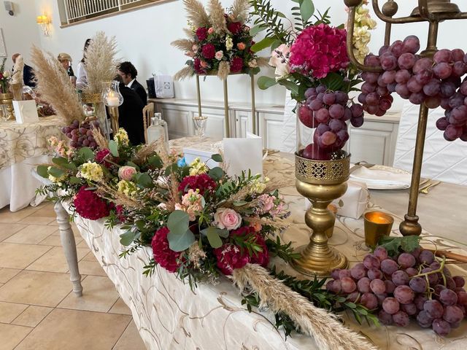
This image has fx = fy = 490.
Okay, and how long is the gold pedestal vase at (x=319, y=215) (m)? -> ~0.245 m.
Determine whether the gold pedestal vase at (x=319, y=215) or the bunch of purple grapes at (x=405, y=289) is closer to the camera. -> The bunch of purple grapes.
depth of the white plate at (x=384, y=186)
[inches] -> ~60.4 in.
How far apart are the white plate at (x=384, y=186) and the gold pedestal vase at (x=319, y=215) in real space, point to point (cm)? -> ~54.2 cm.
